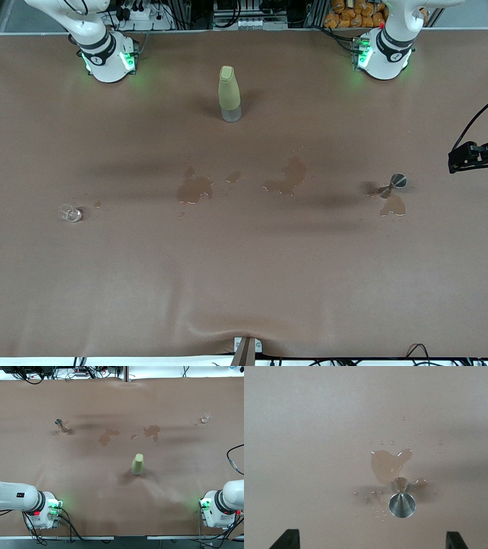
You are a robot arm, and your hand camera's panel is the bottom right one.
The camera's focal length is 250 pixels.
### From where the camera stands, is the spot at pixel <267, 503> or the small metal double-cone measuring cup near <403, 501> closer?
the small metal double-cone measuring cup near <403, 501>

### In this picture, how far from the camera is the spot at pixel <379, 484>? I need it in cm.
55.6 centimeters

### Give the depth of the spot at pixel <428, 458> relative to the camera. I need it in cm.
53.3 centimeters

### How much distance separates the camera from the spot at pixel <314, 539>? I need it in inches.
23.5 inches

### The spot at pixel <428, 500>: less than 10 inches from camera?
no

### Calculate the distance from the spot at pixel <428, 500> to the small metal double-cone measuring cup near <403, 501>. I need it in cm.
12.9 centimeters

